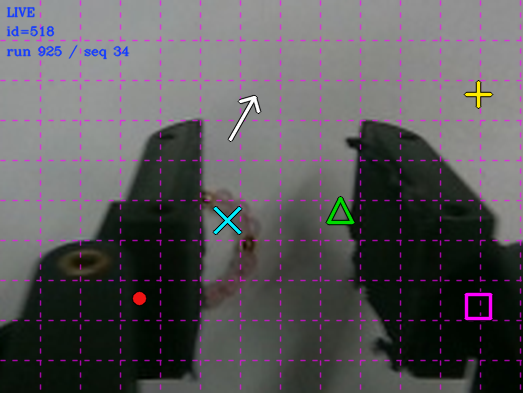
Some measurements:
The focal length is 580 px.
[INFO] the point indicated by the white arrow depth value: 13.7 cm
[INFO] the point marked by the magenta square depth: 7.4 cm
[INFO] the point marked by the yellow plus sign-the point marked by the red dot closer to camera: The point marked by the red dot
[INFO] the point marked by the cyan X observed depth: 12.5 cm
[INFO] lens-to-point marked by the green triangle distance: 12.4 cm
